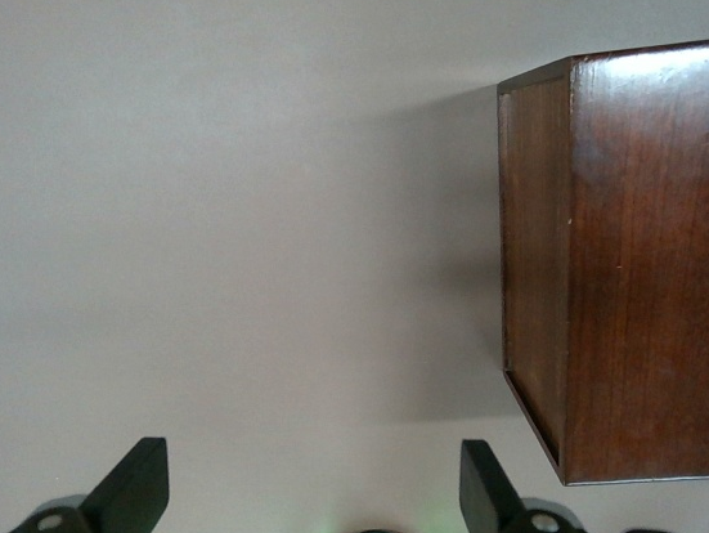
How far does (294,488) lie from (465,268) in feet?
1.27

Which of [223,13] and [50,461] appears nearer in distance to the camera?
[223,13]

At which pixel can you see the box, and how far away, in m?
(637,259), 0.374 m

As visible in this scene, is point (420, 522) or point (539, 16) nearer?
point (539, 16)

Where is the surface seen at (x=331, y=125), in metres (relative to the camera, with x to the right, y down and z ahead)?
(-0.026, -0.158, 0.564)

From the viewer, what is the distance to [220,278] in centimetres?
61.5

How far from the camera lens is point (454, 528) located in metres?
0.69

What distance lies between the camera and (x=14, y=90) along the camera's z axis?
0.57 m

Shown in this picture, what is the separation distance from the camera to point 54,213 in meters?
0.60

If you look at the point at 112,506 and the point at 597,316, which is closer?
the point at 112,506

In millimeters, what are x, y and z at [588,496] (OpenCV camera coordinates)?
(318, 312, 672)

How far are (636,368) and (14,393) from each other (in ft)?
2.46

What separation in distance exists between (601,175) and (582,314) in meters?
0.11

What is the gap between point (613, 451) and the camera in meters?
0.42

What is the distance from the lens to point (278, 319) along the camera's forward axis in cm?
62.6

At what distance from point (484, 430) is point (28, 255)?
2.056 ft

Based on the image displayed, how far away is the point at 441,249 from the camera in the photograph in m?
0.59

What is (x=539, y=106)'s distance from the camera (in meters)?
0.42
